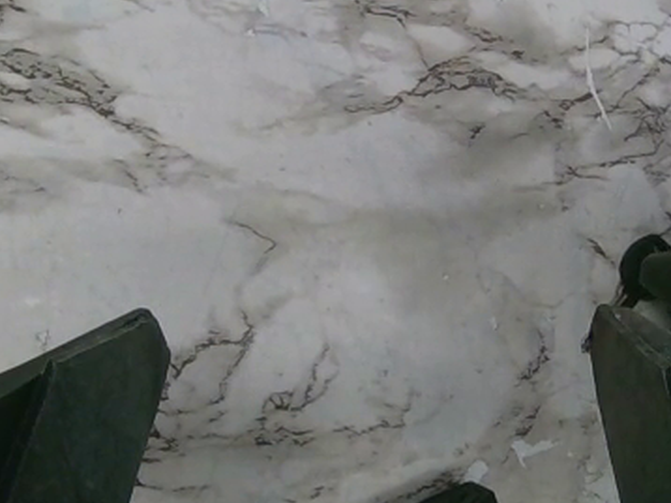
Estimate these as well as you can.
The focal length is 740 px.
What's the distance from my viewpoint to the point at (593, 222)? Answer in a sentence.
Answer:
It's about 265 millimeters away.
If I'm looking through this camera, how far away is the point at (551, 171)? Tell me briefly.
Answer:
Roughly 263 millimeters.
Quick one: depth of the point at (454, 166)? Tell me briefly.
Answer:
251 millimeters from the camera.
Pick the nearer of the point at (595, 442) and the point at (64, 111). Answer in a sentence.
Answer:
The point at (64, 111) is closest.
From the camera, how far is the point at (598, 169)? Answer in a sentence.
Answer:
It's 269 millimeters away.
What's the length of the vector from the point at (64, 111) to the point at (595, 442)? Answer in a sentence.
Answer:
I get 203 millimeters.
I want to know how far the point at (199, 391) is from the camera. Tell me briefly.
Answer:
217 millimeters or so.
